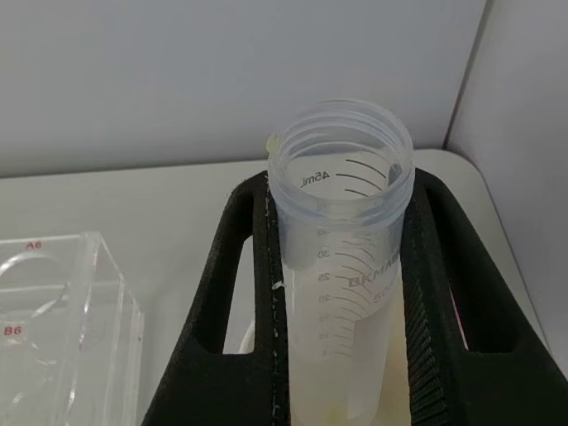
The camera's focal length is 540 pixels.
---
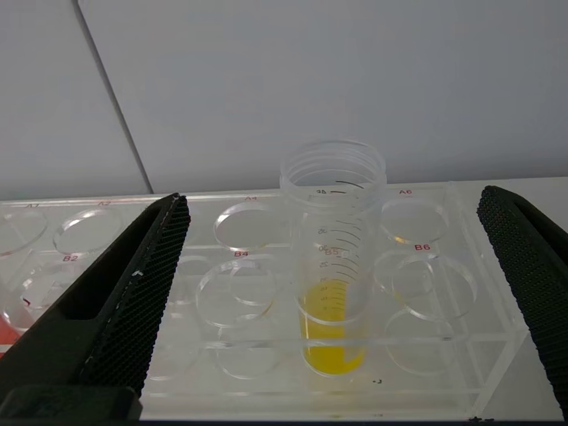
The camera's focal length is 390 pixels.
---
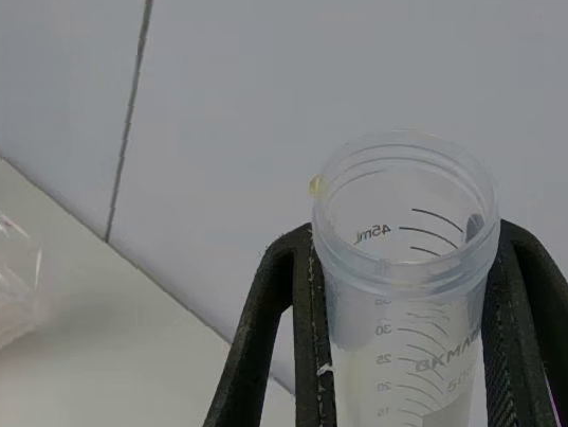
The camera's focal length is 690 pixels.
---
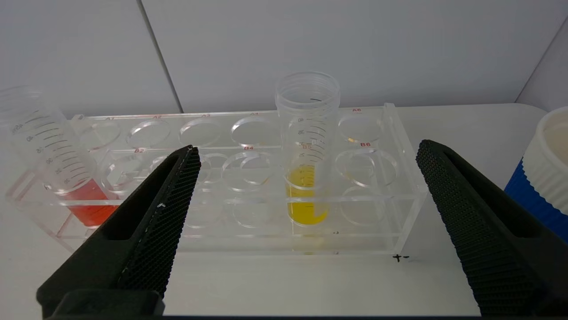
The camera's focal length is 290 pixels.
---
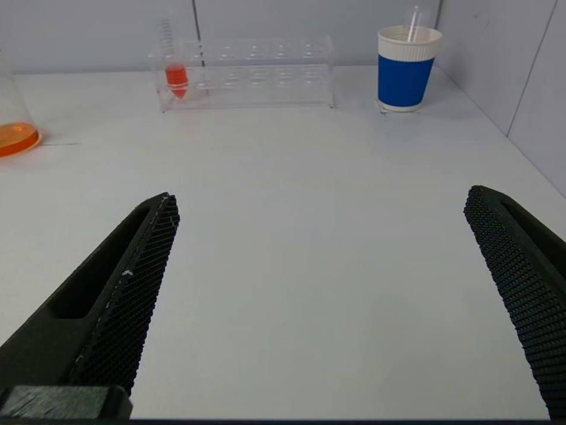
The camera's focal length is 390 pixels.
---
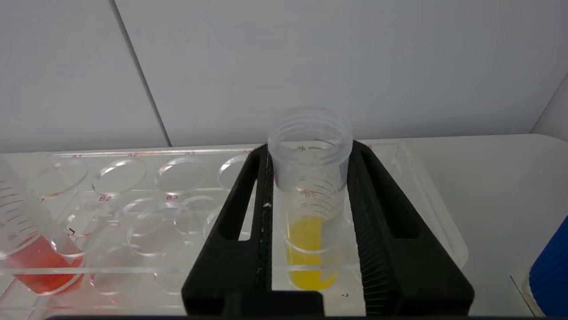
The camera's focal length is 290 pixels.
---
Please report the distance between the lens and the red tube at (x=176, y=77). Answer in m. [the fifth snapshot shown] From where the picture was taken, the red tube at (x=176, y=77) is about 0.512m away.
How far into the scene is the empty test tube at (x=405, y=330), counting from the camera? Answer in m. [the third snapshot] The distance between the lens and the empty test tube at (x=405, y=330) is 0.148m.
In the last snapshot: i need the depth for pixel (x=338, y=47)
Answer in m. Measured from the camera, pixel (x=338, y=47) is 0.252m away.
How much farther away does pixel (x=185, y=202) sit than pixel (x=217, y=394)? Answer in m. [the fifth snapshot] From the camera, pixel (x=185, y=202) is more distant than pixel (x=217, y=394) by 0.148m.
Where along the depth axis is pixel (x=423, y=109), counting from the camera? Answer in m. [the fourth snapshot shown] The distance from the camera to pixel (x=423, y=109) is 0.319m.
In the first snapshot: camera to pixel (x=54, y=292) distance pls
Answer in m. Along the camera's viewing axis, pixel (x=54, y=292) is 0.204m out.
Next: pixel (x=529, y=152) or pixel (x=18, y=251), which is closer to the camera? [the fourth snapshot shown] Of pixel (x=529, y=152) and pixel (x=18, y=251), the lower depth value goes to pixel (x=529, y=152).
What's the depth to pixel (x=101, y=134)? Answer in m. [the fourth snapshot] The camera depth at pixel (x=101, y=134) is 0.216m.
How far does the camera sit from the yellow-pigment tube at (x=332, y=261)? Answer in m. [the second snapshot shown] The yellow-pigment tube at (x=332, y=261) is at a depth of 0.152m.
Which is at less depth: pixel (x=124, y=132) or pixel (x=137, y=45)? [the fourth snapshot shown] Of pixel (x=124, y=132) and pixel (x=137, y=45), the camera is closer to pixel (x=124, y=132).
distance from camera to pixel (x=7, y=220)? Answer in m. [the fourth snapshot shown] Along the camera's viewing axis, pixel (x=7, y=220) is 0.243m out.
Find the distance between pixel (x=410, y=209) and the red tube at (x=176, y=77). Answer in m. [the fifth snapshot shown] Measured point to point, pixel (x=410, y=209) and the red tube at (x=176, y=77) are 0.353m apart.
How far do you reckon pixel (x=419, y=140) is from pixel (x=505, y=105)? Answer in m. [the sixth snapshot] The segment joining pixel (x=419, y=140) and pixel (x=505, y=105) has a length of 0.095m.
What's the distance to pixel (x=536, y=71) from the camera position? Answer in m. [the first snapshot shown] Pixel (x=536, y=71) has a depth from the camera of 0.241m.
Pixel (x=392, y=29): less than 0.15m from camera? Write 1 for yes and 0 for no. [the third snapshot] 0
